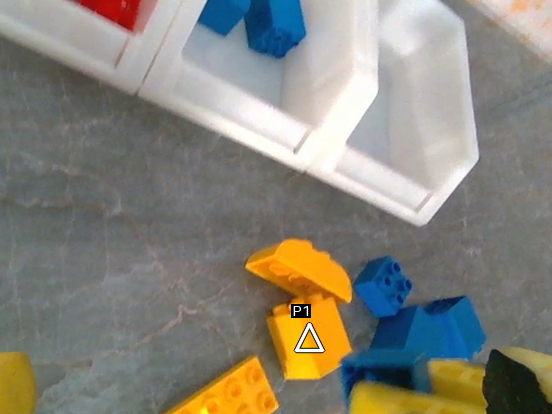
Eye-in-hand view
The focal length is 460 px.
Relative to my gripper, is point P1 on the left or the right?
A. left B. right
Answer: B
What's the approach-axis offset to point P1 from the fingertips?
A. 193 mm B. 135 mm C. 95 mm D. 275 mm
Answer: B
